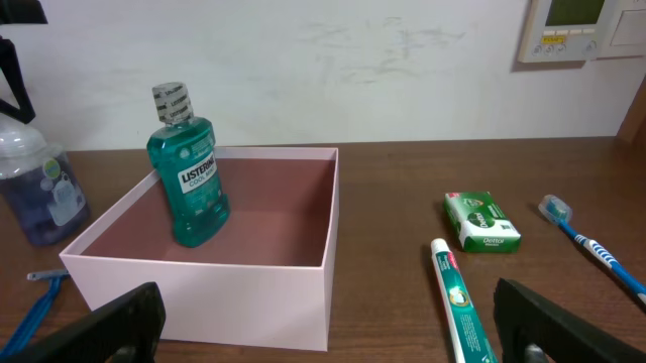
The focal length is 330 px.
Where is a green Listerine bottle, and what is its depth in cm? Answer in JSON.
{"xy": [183, 141], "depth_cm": 31.8}
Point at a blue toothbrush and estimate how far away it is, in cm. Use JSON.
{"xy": [555, 210], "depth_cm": 39.0}
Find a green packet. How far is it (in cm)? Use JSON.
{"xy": [488, 233], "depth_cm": 34.0}
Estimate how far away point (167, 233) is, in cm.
36.6
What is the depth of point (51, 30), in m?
0.535
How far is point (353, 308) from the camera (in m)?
0.295
